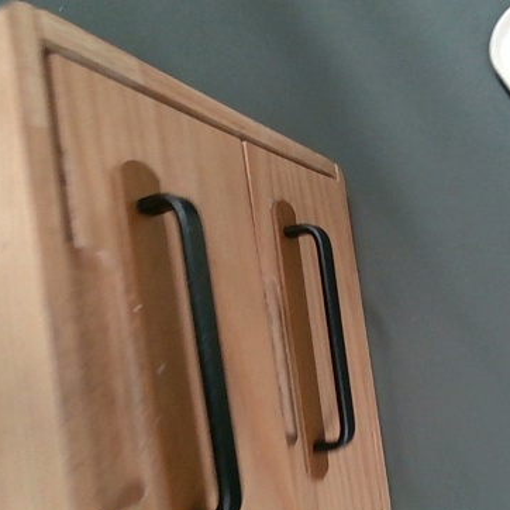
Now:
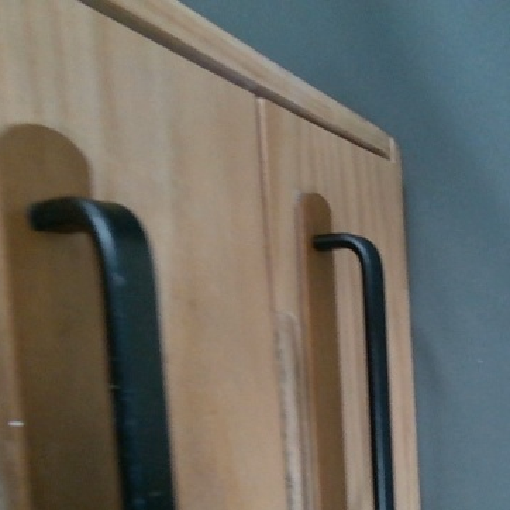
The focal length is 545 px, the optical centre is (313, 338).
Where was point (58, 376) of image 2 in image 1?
[152, 290]
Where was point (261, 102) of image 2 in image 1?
[244, 143]
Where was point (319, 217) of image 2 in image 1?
[287, 217]
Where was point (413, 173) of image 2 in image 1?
[353, 188]
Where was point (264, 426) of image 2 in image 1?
[260, 344]
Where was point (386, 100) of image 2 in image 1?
[330, 138]
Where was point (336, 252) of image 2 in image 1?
[300, 239]
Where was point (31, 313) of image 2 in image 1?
[139, 255]
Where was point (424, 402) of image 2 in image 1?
[377, 354]
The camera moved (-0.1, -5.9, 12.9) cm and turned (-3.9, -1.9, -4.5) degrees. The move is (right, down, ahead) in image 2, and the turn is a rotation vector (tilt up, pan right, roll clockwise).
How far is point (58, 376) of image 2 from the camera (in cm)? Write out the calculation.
Match in image 1: (152, 290)
Lens distortion: small
Corrected for the turn = (152, 290) rotated by (3.9, 1.9, 4.5) degrees = (176, 241)
Disparity in y = 241 - 376 = -135 px
Pixels from centre = 241 - 338 = -97 px
Depth = (focal length × move down - pixels from centre × move ahead) / disparity = (545 × (-5.9) - (-97) × 12.9) / (-135) = (-3215.5 - (-1251.3)) / (-135) = -1964.2 / (-135) = 14.5 cm
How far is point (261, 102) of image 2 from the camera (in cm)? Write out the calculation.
Match in image 1: (244, 143)
Lens distortion: small
Corrected for the turn = (244, 143) rotated by (3.9, 1.9, 4.5) degrees = (278, 97)
Disparity in x = 278 - 261 = 17 px
Pixels from centre = 278 - 313 = -35 px
Depth = (focal length × move right - pixels from centre × move ahead) / disparity = (545 × (-0.1) - (-35) × 12.9) / 17 = (-54.5 - (-451.5)) / 17 = 397 / 17 = 23.4 cm
